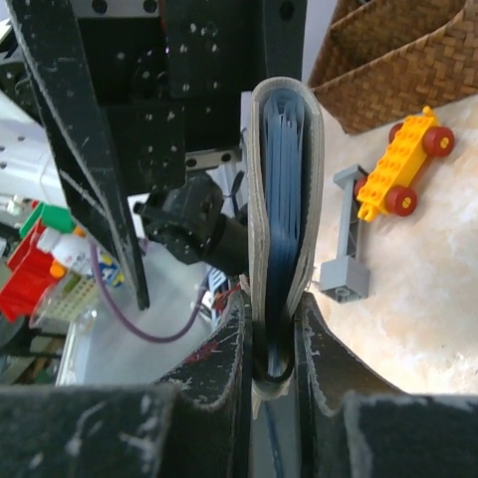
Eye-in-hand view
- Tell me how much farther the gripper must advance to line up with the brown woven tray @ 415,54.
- 29.3 cm along the approach axis.
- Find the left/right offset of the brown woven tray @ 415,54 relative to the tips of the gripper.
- 11.6 cm to the right.
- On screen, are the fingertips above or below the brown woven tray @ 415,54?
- In the photo, the fingertips are below the brown woven tray @ 415,54.
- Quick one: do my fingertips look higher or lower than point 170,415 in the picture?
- In the picture, the fingertips appear higher than point 170,415.
